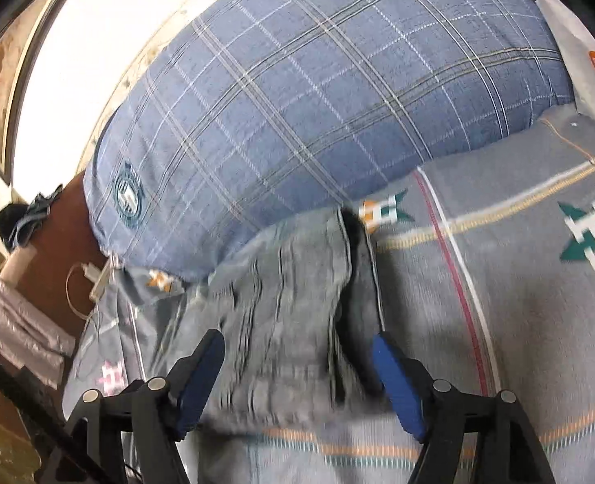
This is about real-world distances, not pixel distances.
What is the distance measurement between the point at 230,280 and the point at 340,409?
0.675ft

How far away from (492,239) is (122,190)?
72.0 cm

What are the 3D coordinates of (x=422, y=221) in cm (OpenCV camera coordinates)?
(14.0, -2.5, 25.7)

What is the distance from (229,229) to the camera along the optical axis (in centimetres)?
48.8

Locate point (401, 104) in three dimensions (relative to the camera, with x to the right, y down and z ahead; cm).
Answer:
(14.9, -20.5, 30.6)

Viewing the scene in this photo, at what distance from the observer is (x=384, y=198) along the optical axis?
0.336m

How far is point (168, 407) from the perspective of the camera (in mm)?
60

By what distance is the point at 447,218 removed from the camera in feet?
0.777

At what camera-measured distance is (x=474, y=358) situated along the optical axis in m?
0.137

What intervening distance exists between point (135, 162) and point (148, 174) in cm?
5.4

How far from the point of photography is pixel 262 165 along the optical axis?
16.09 inches

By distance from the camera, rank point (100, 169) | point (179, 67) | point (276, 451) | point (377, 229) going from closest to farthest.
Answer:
point (276, 451), point (377, 229), point (179, 67), point (100, 169)

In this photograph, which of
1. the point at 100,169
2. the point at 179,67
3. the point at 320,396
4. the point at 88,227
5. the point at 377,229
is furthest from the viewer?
the point at 88,227

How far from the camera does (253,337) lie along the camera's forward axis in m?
0.213

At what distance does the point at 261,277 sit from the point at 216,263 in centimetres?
33.0

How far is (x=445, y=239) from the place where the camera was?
0.726 feet

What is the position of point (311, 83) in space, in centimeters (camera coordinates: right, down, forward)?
(2.2, -24.1, 32.8)

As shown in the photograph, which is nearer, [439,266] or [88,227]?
[439,266]

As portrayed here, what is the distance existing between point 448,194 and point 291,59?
298 mm

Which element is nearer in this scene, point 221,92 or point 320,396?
point 320,396

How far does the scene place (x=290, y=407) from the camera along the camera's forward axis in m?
0.153

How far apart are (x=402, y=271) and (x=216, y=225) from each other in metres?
0.376

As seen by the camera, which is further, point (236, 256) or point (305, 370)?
point (236, 256)
